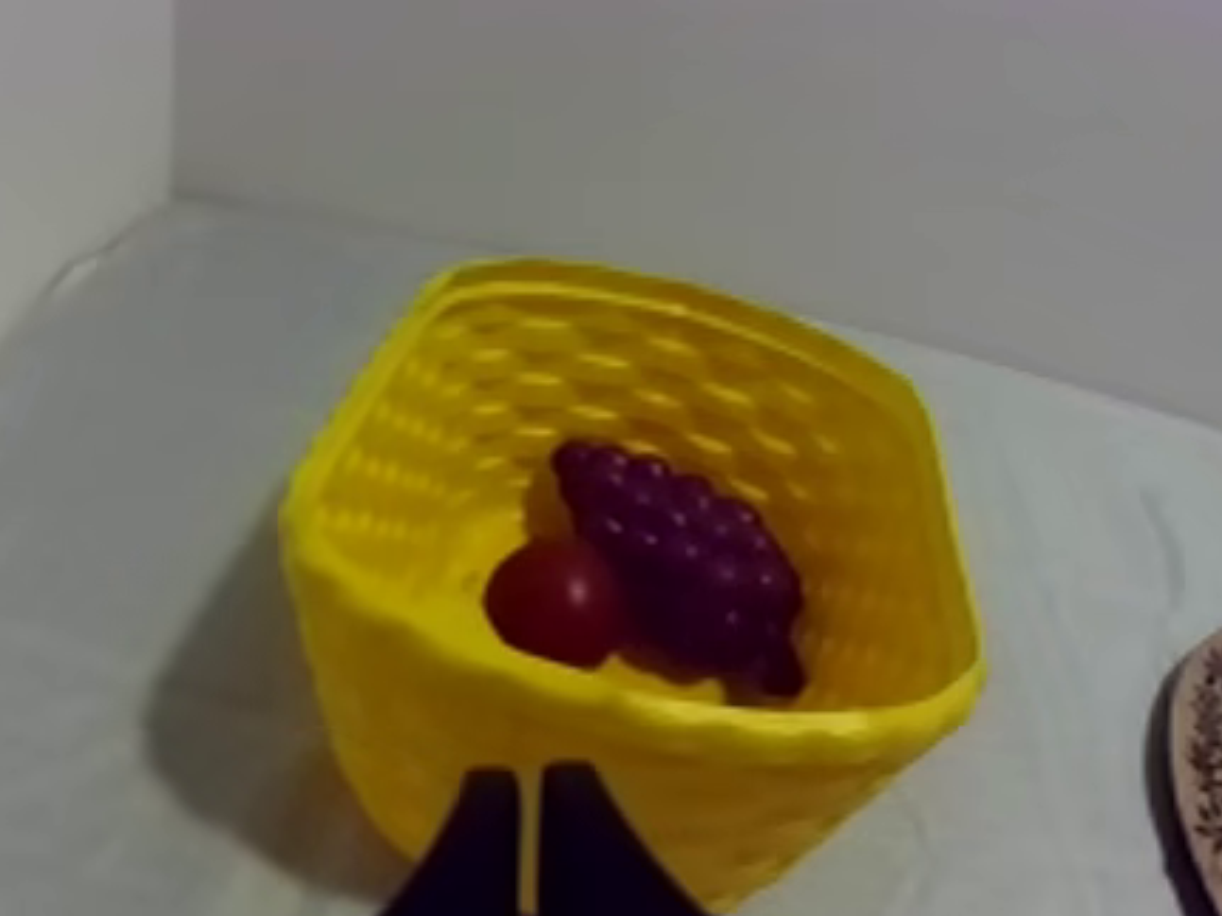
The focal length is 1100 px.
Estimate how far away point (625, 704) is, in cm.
24.3
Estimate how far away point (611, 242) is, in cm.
68.7
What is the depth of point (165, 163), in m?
0.702
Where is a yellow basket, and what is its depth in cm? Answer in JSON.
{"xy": [406, 653], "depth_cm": 25.9}
